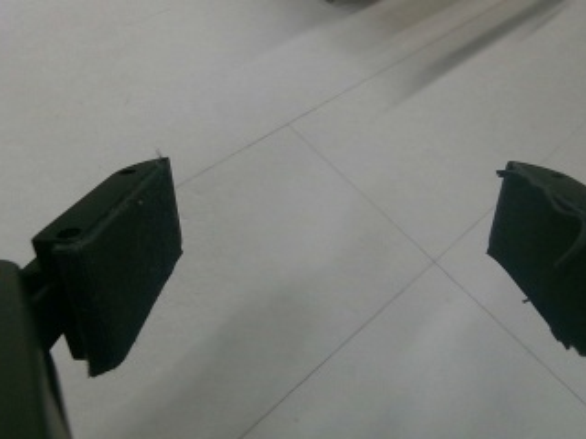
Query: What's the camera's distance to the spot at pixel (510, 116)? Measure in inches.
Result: Around 7.8 in
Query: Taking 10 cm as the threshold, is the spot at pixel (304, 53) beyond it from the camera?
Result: Yes
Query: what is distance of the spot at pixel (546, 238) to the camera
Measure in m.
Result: Around 0.077 m
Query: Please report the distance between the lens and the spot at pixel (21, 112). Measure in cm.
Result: Around 18.4 cm
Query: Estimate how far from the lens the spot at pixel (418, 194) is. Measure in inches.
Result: Around 6.7 in
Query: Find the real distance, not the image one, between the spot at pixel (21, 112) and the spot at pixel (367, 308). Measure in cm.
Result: Around 17.5 cm
